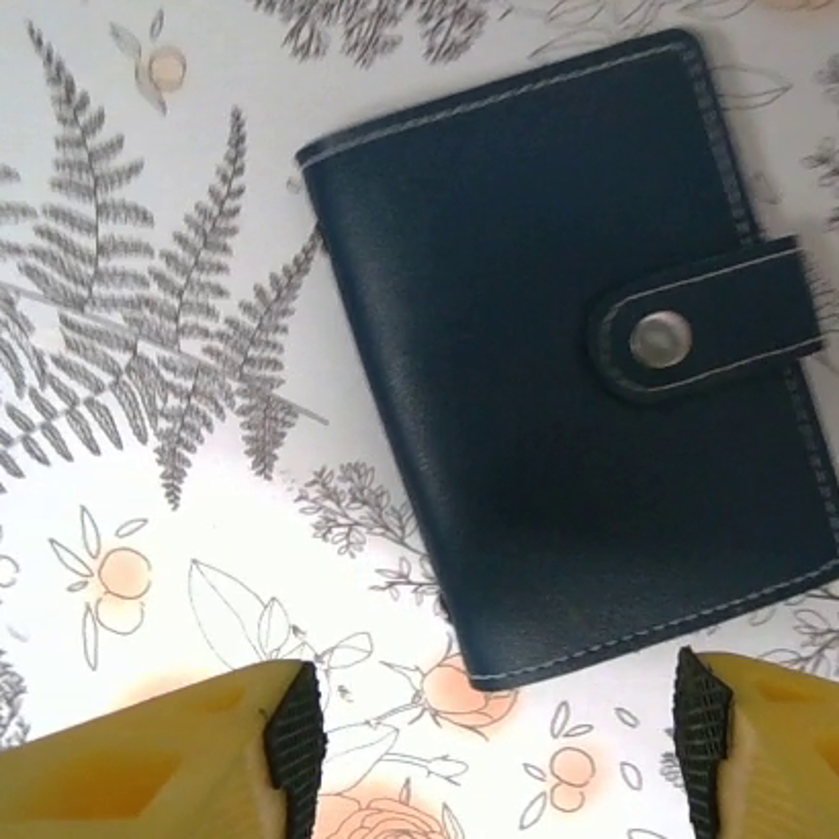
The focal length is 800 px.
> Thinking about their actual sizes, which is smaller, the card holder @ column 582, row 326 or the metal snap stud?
the metal snap stud
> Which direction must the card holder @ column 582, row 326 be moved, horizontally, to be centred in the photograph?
left
